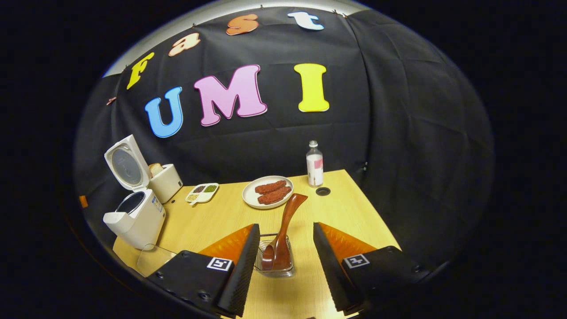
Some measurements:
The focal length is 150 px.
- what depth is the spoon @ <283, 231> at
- 0.224 meters
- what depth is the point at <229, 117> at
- 0.633 meters
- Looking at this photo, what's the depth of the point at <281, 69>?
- 0.544 meters
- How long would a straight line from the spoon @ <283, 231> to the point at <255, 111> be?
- 0.593 meters
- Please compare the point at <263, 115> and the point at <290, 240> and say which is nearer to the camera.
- the point at <290, 240>
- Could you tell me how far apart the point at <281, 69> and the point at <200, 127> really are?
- 0.532 meters
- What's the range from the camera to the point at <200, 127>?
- 0.641 meters
